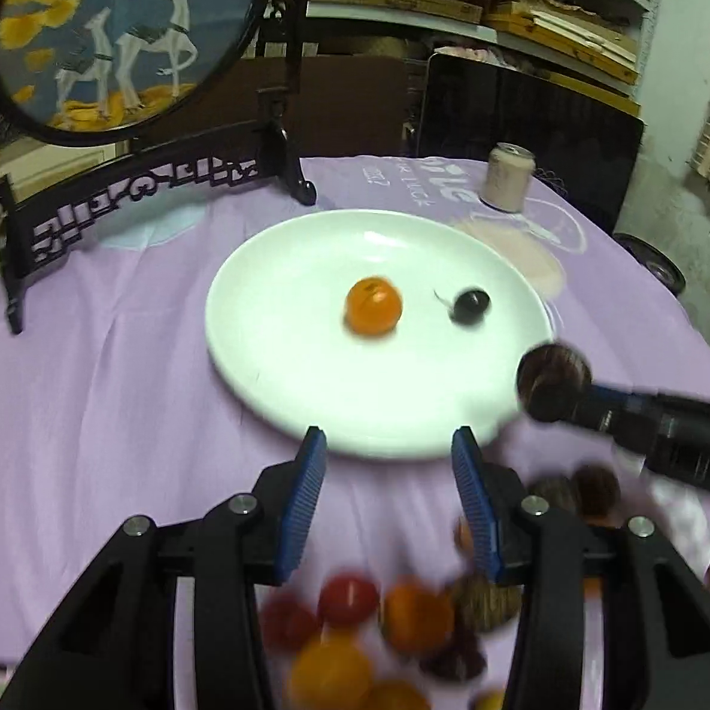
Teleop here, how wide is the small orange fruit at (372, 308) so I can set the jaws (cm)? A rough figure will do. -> 4 cm
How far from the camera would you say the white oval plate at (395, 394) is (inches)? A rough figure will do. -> 9 in
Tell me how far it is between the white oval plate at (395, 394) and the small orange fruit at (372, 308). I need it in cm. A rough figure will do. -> 6 cm
